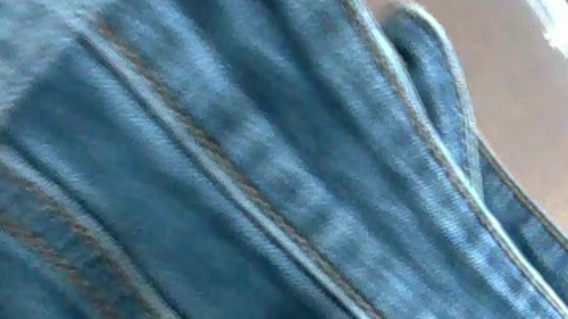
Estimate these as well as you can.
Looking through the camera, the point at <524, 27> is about 316 millimetres away.
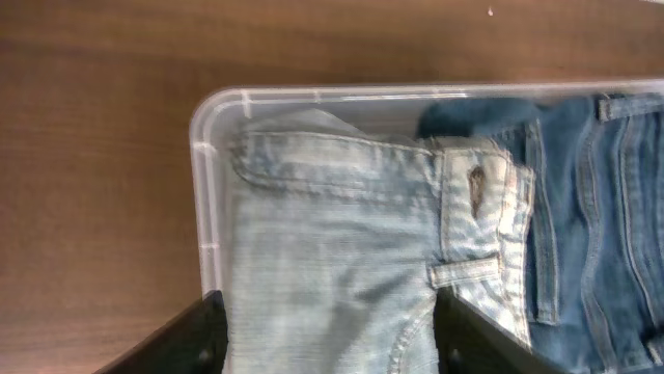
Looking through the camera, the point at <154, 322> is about 300 millimetres away.
